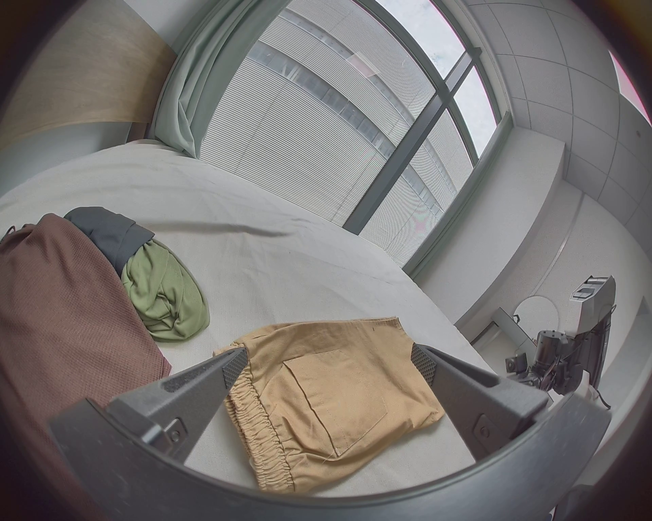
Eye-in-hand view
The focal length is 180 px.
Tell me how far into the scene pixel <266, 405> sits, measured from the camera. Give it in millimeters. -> Somewhere near 129 mm.
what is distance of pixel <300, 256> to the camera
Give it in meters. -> The camera is 0.512 m from pixel <300, 256>.
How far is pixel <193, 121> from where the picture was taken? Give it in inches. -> About 24.1 in.
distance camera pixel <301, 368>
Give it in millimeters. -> Pixel <301, 368> sits about 195 mm away.
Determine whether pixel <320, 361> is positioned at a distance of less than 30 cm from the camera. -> yes
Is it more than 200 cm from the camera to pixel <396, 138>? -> no
